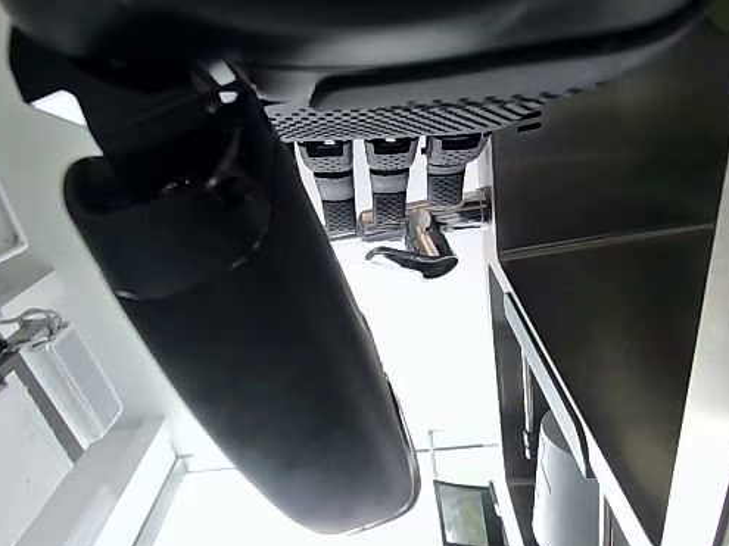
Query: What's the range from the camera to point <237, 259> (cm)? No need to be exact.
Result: roughly 6 cm
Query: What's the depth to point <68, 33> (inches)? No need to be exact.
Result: roughly 2 in
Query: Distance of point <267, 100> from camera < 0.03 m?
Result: no
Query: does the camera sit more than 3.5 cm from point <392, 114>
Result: yes
